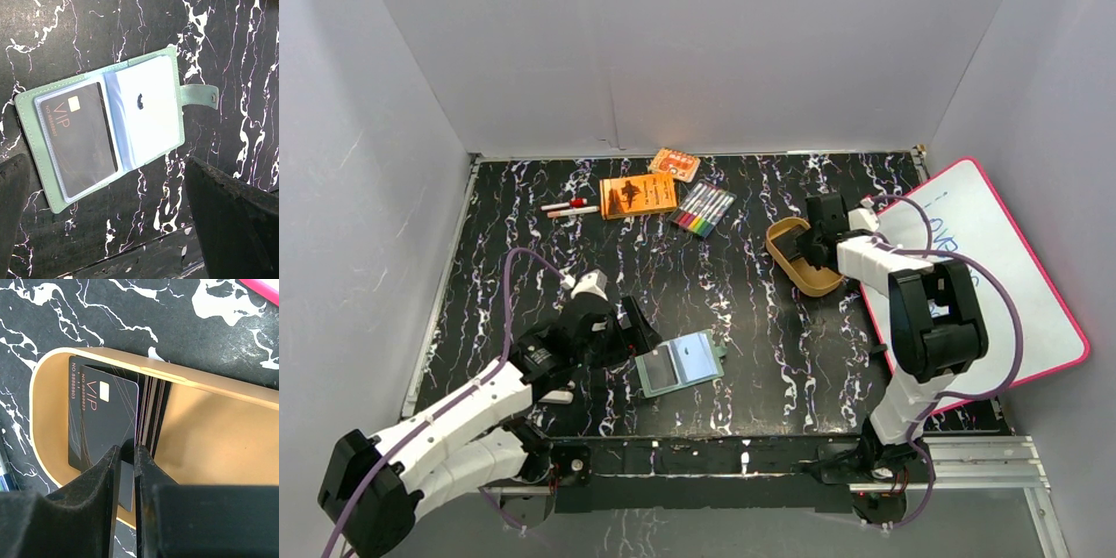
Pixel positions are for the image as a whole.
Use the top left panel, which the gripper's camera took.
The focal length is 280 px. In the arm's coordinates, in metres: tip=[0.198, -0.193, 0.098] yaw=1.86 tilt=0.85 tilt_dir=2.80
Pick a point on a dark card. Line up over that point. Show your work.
Dark card: pixel (77, 139)
Where the gripper would land: (51, 132)
Gap right in the image ≈ 0.021 m
Gap up in the image ≈ -0.008 m
Image right, in the arm's axes = (cos(yaw), sin(yaw)) = (cos(1.86), sin(1.86)) = (-0.285, 0.958)
Image up, in the arm's axes = (-sin(yaw), cos(yaw)) = (-0.958, -0.285)
Move = gap right × image right + gap up × image up = 0.021 × (-0.285, 0.958) + (-0.008) × (-0.958, -0.285) = (0.002, 0.022) m
Target = tip + move = (0.198, -0.193) + (0.002, 0.022) = (0.200, -0.171) m
Distance to move = √(0.002² + 0.022²) = 0.022 m
Lined up before moving (within 0.02 m)? 0.022 ≥ 0.02, so no
